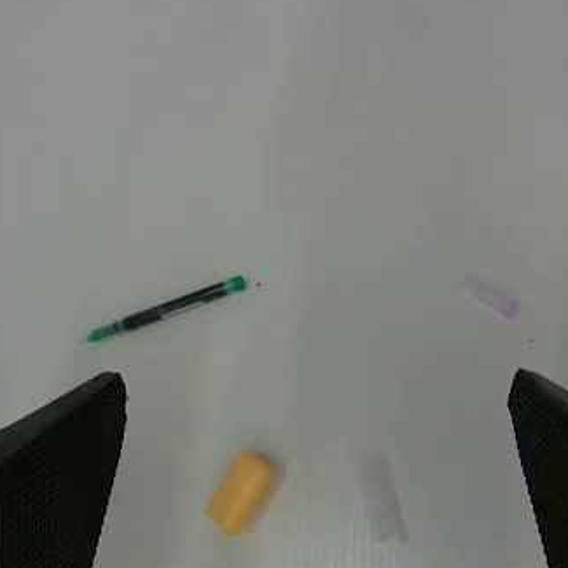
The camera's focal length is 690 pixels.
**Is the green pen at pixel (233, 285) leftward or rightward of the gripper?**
Left, that's it.

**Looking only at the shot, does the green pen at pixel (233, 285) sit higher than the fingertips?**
Yes.

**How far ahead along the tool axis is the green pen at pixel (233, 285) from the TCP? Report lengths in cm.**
About 20.5 cm along the axis.

